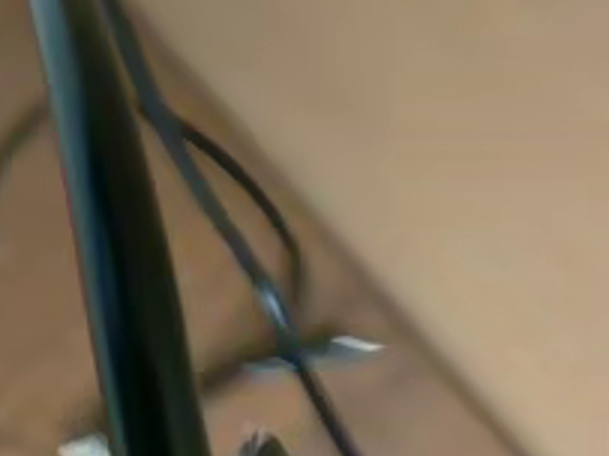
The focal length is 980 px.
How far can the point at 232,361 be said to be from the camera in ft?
1.083

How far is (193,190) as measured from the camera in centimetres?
34.3

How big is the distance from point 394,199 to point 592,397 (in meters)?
0.077

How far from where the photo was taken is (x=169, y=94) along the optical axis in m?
0.352

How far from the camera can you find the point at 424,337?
0.345 meters

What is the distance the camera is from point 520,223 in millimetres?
250

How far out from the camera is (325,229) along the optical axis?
350 millimetres

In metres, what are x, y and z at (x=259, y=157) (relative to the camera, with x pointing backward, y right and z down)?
(-0.352, -0.017, -0.026)

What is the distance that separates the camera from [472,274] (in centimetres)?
29.0

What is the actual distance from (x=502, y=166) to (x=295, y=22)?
7.3 cm

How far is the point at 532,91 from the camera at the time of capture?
21.0cm

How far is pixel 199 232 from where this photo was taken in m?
0.340

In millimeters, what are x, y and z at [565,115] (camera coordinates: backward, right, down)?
(-208, 53, -24)

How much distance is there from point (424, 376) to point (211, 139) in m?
0.111

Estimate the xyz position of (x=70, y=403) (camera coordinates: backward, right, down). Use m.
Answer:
(-0.315, -0.077, 0.057)
